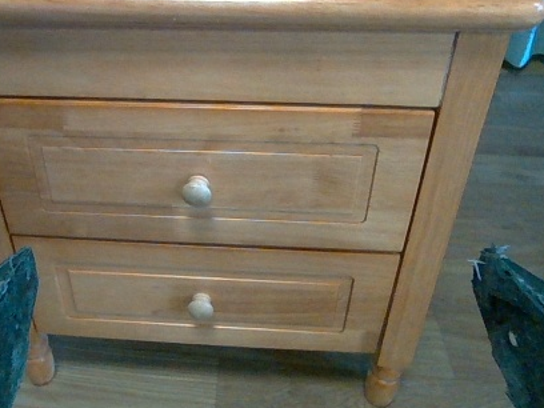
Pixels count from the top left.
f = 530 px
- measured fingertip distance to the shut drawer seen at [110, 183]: 381 millimeters
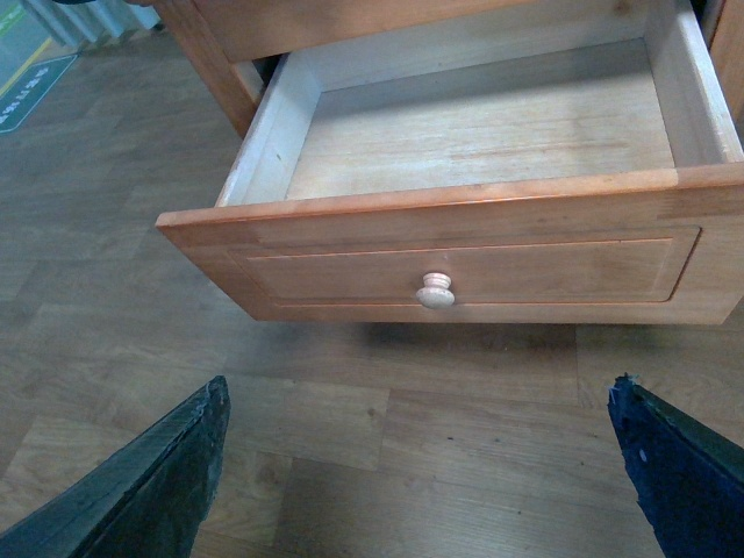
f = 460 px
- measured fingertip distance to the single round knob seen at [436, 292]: 208 millimeters
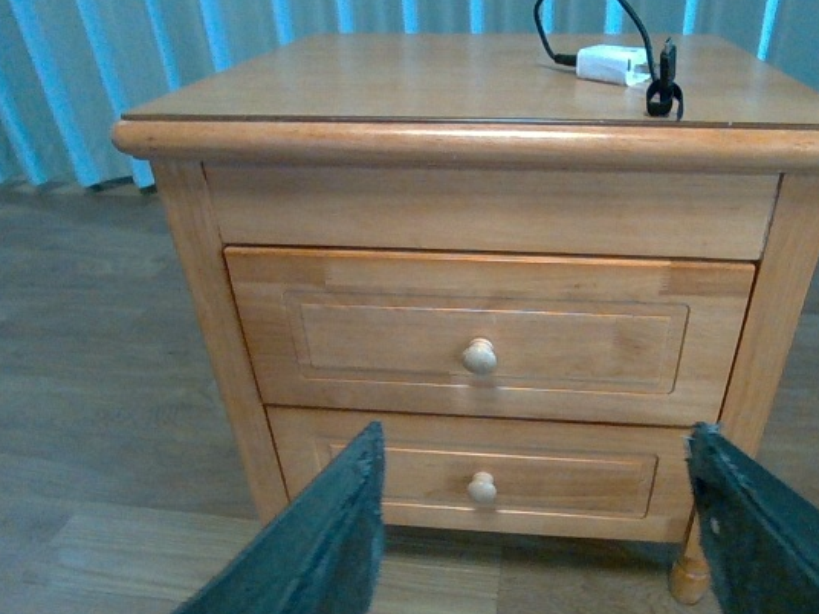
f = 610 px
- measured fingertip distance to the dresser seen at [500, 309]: 340 millimeters
